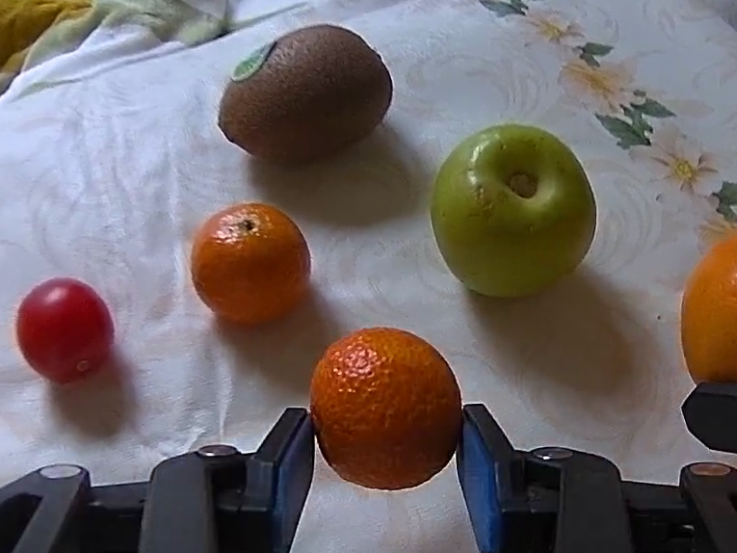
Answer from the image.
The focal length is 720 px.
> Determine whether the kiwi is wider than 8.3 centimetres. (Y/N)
N
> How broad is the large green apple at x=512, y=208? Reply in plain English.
The large green apple at x=512, y=208: about 4.9 centimetres.
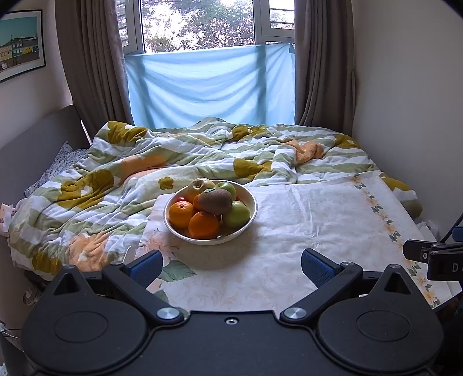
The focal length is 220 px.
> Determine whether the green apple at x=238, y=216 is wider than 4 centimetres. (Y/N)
Y
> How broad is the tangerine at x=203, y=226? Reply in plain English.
The tangerine at x=203, y=226: about 5.7 centimetres.
